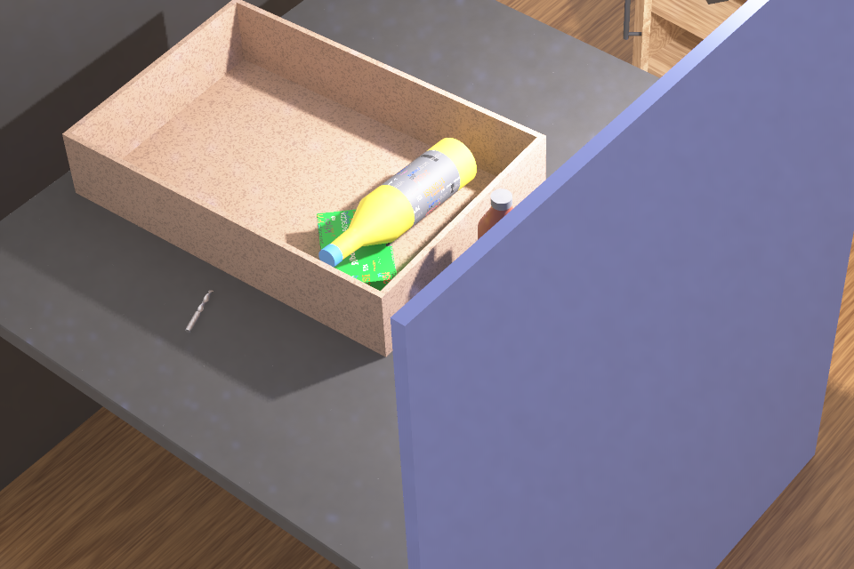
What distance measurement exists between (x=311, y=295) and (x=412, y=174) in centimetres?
23.8

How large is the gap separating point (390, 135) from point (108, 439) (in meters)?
0.886

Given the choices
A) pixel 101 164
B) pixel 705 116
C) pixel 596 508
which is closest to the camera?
pixel 705 116

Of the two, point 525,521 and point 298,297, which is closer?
point 525,521

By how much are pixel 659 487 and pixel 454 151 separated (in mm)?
584

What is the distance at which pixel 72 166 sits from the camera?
2.883m

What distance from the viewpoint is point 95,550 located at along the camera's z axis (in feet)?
10.844

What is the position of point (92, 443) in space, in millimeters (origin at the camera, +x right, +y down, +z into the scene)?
(-611, 290, 3475)

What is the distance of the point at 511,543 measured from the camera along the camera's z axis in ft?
8.088

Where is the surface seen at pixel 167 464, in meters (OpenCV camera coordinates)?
(-0.468, 0.325, 3.433)

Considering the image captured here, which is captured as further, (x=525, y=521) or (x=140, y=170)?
(x=140, y=170)

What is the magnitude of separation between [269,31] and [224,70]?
0.366 feet

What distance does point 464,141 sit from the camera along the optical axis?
291.0cm

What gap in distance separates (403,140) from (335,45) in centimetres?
18.1

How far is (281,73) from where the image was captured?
10.149 ft

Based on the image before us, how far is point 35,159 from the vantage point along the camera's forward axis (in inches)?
121.12

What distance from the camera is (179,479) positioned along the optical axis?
134.19 inches

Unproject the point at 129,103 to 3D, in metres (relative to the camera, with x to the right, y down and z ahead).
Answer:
(-0.458, -0.279, 2.930)

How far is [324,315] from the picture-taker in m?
2.700

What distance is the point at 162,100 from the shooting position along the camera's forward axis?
2996mm

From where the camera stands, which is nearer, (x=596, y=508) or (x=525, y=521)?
(x=525, y=521)

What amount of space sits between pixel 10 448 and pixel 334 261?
985 millimetres

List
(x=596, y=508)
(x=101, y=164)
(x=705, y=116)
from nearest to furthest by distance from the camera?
(x=705, y=116), (x=596, y=508), (x=101, y=164)
